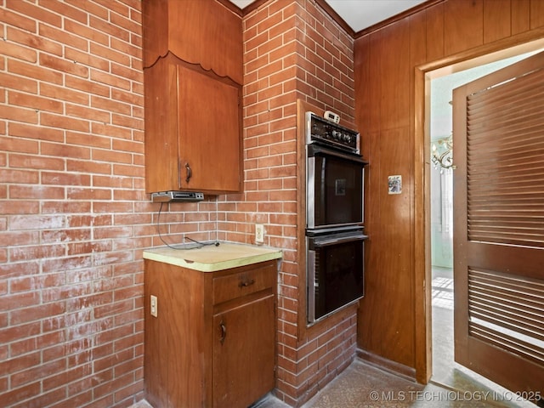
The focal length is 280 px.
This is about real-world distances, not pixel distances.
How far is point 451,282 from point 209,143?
4.93 meters

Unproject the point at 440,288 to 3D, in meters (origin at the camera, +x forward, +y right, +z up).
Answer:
(4.41, 2.66, -1.33)

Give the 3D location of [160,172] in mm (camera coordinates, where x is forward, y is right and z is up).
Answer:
(1732, -692, 197)

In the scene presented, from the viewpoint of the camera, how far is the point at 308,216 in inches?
69.7

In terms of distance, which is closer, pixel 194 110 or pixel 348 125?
pixel 194 110

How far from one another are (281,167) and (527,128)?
1547mm

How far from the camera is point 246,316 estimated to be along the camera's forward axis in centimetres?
163

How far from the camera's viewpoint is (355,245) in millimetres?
2102

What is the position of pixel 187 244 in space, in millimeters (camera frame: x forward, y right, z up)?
(2064, -624, -298)

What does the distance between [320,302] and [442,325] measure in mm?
2072

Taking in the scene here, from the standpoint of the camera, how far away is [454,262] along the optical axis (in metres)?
2.16

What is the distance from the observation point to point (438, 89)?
325 cm

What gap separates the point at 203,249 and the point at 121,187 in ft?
2.12

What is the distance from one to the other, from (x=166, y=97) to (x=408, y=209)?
5.96ft

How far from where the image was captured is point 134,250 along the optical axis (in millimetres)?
1803

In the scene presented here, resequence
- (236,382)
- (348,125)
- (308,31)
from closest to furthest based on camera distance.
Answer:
(236,382)
(308,31)
(348,125)

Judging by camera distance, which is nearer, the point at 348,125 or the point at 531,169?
the point at 531,169

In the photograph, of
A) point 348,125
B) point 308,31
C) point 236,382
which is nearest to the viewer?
point 236,382

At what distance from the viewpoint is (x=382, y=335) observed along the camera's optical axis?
2.20 meters

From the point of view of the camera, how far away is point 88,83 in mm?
1628

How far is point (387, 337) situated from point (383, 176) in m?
1.25

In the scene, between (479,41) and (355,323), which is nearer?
(479,41)

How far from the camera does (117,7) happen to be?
1.73 metres
